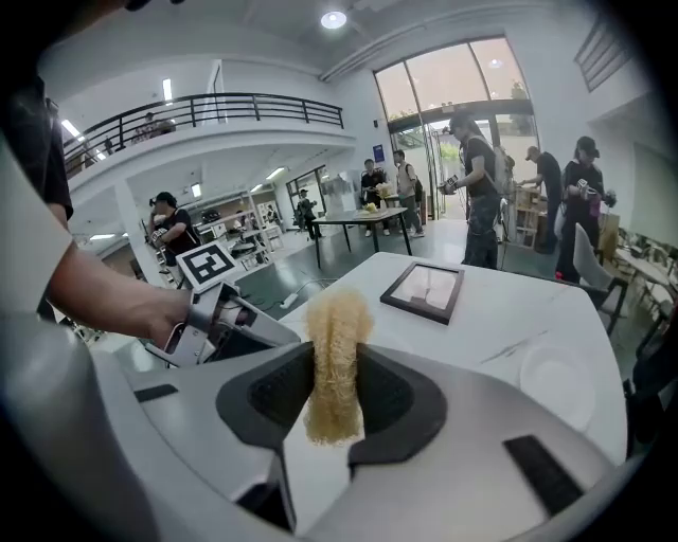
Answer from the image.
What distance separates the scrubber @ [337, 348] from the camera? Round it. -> About 10 cm.
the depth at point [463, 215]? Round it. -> About 319 cm.
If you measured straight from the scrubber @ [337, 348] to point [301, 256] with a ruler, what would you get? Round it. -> About 328 cm.
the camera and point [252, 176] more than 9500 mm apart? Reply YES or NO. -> NO.
